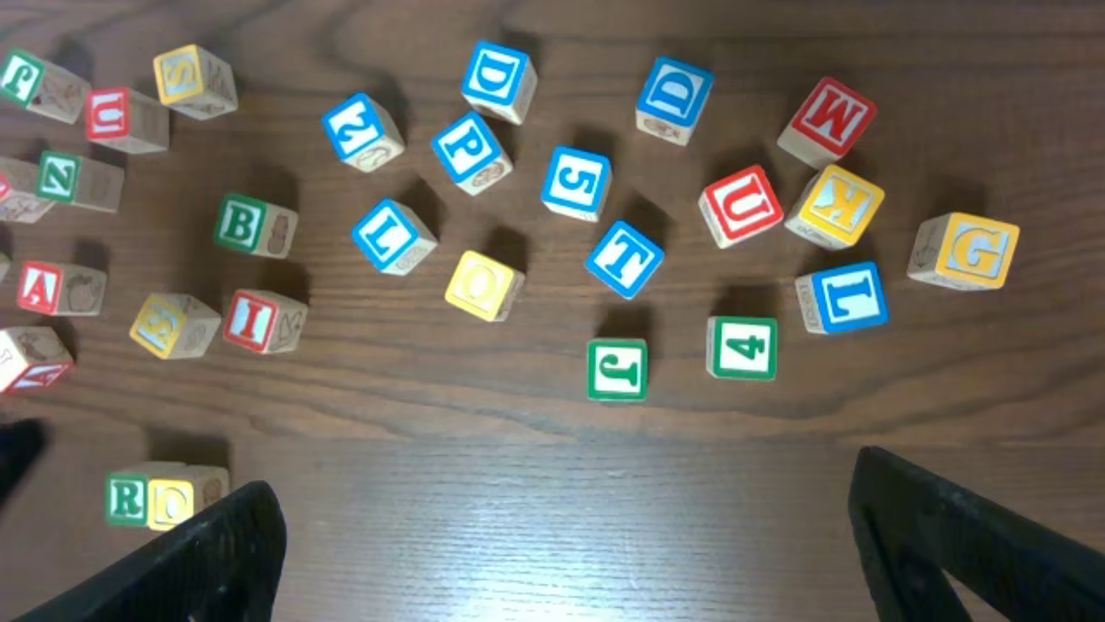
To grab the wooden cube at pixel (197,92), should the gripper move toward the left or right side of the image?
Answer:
Left.
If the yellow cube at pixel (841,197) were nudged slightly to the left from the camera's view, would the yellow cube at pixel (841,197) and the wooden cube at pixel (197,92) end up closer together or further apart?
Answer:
Closer together.
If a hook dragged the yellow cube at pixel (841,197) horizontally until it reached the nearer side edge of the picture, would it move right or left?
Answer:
Right.
